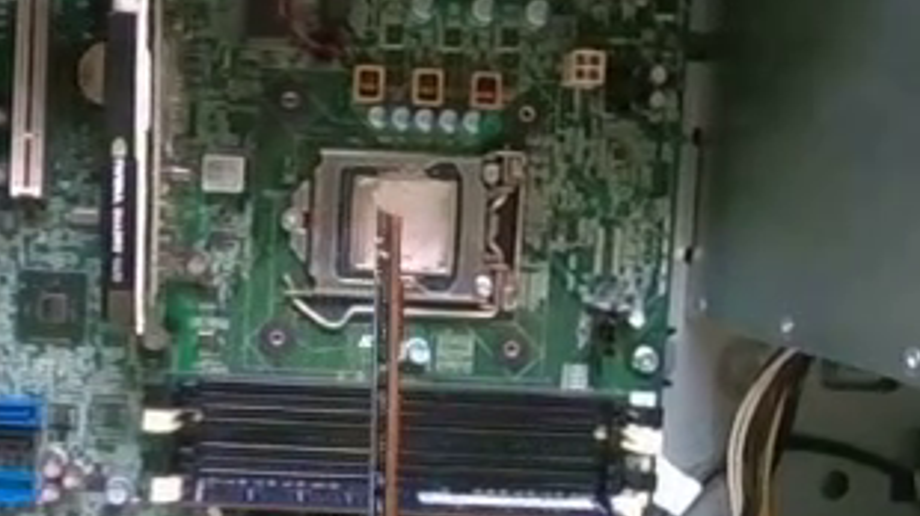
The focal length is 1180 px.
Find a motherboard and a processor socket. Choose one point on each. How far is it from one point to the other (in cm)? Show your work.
Motherboard: at (188, 66), depth: about 36.9 cm
Processor socket: at (458, 203), depth: about 36.8 cm
Gap across the image: about 9.5 cm
Depth gap = 36.9 - 36.8 = 0.1 cm
Straight-line distance = sqrt(gap across the image^2 + depth gap^2) = sqrt(9.5^2 + 0.1^2) = 9.5 cm
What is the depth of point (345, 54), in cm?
36.9
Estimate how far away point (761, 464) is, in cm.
38.1
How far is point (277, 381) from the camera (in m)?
0.37
